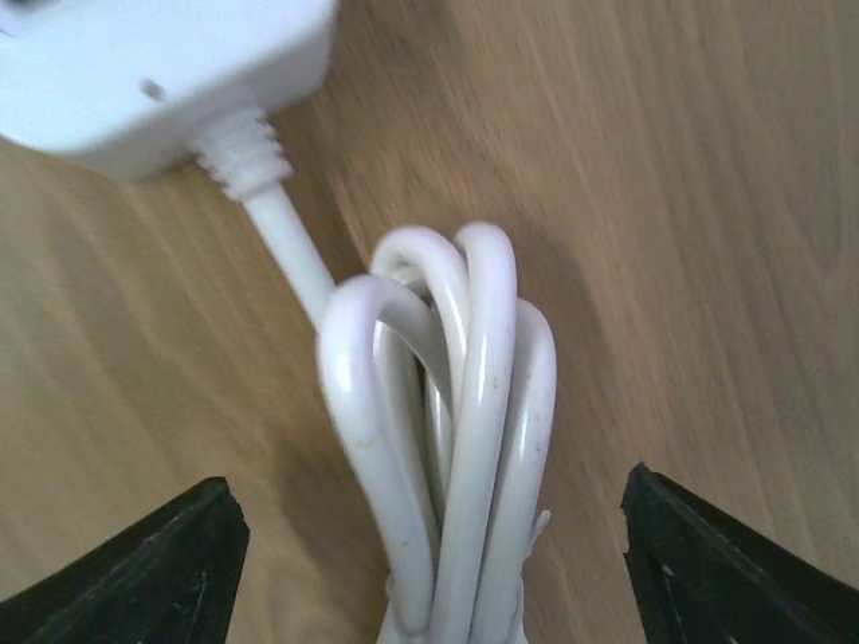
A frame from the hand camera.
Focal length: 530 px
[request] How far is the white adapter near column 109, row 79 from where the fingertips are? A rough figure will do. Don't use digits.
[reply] eight centimetres
